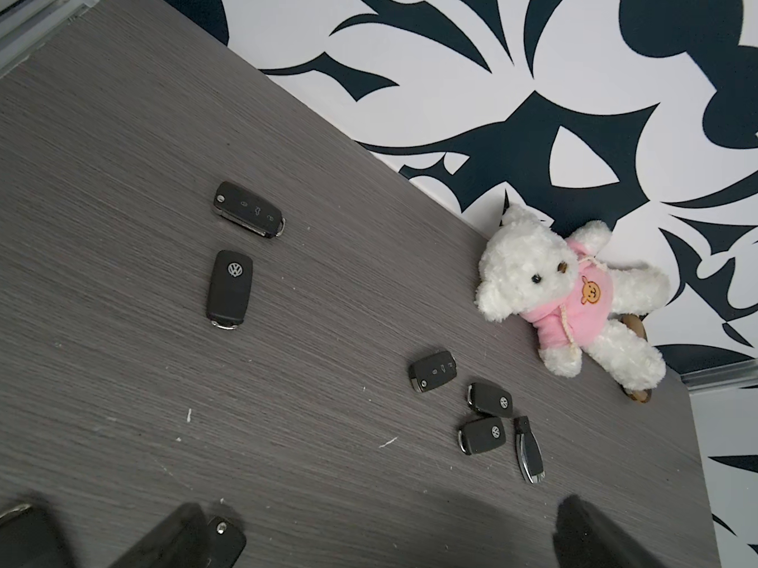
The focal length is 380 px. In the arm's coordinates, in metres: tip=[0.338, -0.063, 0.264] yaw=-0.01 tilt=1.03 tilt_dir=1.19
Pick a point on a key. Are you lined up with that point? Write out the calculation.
Key: pixel (224, 541)
Spot straight below the gripper: (207, 517)
Gap right in the image ≈ 0.011 m
Gap up in the image ≈ -0.015 m
Image right, in the arm's axes = (cos(yaw), sin(yaw)) = (cos(-0.01), sin(-0.01)) = (1.000, -0.010)
Image up, in the arm's axes = (-sin(yaw), cos(yaw)) = (0.010, 1.000)
Move = gap right × image right + gap up × image up = 0.011 × (1.000, -0.010) + (-0.015) × (0.010, 1.000) = (0.011, -0.015) m
Goal = tip + move = (0.338, -0.063) + (0.011, -0.015) = (0.349, -0.078) m
Distance to move = √(0.011² + (-0.015)²) = 0.019 m
Lined up (within 0.02 m)? 0.019 < 0.02, so yes
